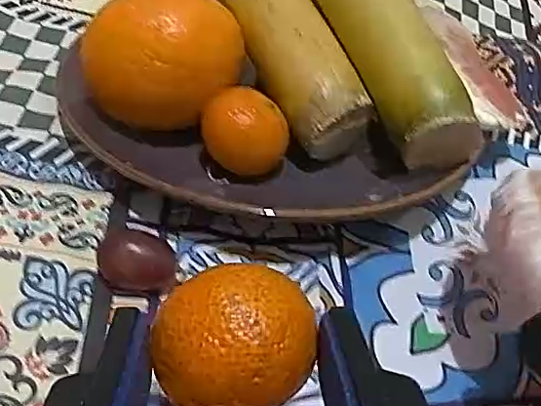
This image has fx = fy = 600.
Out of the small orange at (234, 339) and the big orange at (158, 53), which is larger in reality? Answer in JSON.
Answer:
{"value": "big orange"}
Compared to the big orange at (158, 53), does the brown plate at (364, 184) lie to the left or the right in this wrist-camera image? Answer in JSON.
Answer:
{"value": "right"}
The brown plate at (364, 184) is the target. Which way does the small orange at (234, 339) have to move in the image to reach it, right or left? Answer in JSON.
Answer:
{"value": "right"}
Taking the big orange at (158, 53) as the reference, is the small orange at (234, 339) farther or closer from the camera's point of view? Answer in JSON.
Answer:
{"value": "closer"}
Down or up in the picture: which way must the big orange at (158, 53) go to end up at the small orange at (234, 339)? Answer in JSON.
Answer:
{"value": "down"}
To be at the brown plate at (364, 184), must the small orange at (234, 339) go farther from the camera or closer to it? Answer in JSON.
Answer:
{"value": "farther"}
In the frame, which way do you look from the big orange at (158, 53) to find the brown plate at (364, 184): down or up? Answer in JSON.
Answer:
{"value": "down"}
